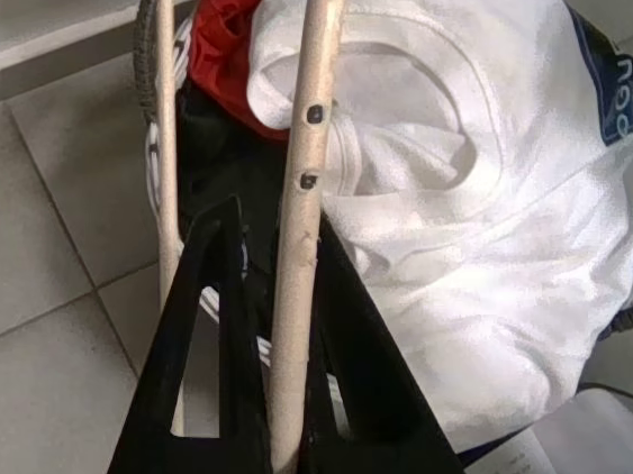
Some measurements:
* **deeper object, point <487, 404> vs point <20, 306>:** Point <20, 306>
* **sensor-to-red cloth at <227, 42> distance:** 53.0 cm
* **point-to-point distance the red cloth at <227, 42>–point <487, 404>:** 31.5 cm
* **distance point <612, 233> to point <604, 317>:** 5.9 cm
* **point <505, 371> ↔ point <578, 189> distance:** 13.2 cm
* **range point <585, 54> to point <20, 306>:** 58.8 cm
